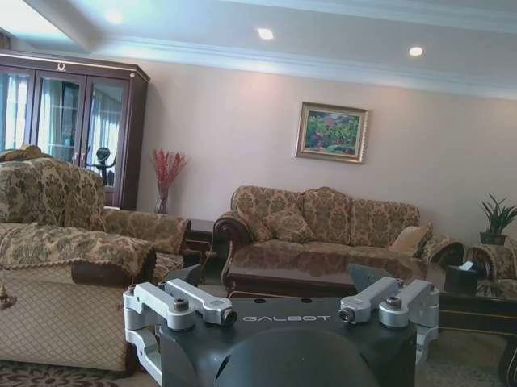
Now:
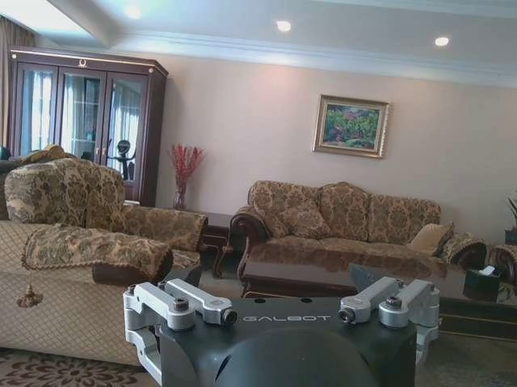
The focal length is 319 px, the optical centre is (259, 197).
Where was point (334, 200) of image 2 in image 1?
[316, 204]
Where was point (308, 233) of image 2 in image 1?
[291, 237]
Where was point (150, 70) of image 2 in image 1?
[131, 75]
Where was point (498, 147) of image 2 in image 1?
[471, 152]
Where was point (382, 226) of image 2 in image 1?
[364, 230]
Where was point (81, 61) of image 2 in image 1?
[59, 65]
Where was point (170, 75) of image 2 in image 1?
[151, 81]
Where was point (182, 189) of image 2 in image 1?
[164, 196]
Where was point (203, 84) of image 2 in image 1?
[185, 90]
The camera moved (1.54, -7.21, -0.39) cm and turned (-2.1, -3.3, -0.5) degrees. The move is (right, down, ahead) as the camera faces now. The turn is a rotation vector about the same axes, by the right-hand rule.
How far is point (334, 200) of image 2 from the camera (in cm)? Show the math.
In image 1: (316, 204)
Lens distortion: small
Corrected for the turn = (316, 204) rotated by (2.1, 3.3, 0.5) degrees = (335, 193)
Parallax in y = 193 - 200 = -7 px, too small to triangulate
Depth by eye: about 334.2 cm
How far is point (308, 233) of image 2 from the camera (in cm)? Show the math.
In image 1: (291, 237)
Lens distortion: small
Corrected for the turn = (291, 237) rotated by (2.1, 3.3, 0.5) degrees = (309, 226)
Parallax in y = 226 - 233 = -7 px, too small to triangulate
Depth by eye: about 302.8 cm
